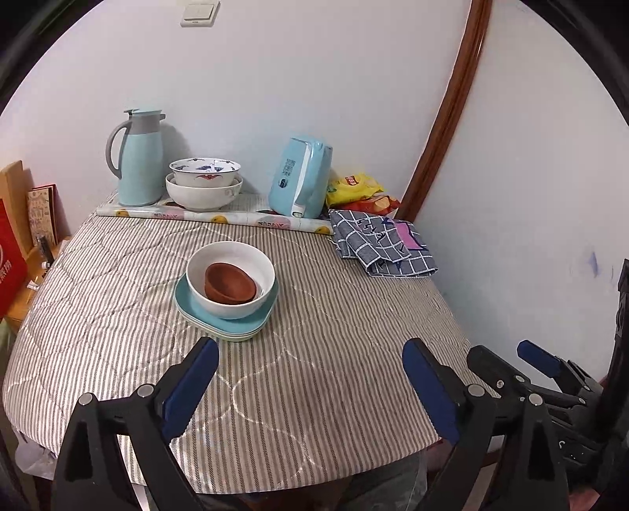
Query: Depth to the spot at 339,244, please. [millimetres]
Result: ~546 millimetres
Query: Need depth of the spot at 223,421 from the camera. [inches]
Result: ~8.9 inches
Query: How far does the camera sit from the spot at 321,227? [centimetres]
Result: ~57.6 centimetres
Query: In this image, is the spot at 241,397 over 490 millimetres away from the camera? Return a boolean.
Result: False
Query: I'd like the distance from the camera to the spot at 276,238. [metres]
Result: ~0.530 metres
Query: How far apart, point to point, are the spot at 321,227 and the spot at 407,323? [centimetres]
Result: ~29.9 centimetres
